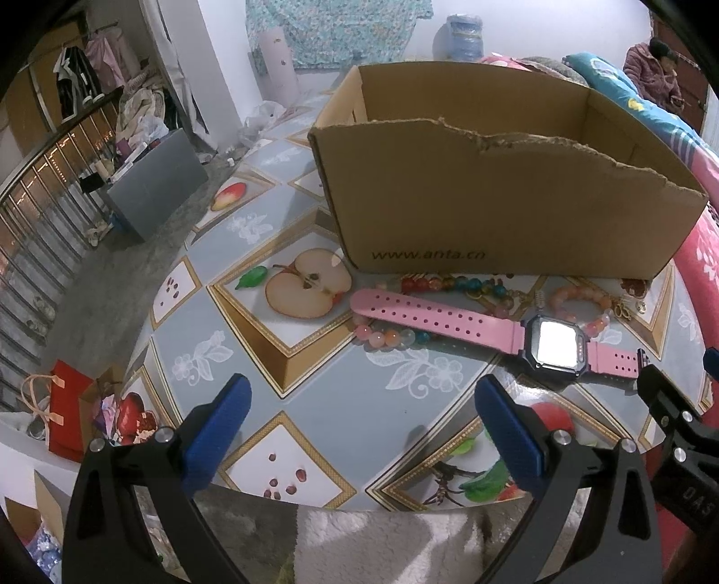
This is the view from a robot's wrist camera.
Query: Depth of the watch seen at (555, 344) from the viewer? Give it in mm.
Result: 140
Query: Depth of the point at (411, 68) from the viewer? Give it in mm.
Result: 236
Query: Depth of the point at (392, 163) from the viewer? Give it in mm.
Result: 122
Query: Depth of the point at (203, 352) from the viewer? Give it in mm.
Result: 189
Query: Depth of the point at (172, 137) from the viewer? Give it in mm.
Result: 1046
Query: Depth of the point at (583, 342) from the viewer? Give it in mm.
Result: 138
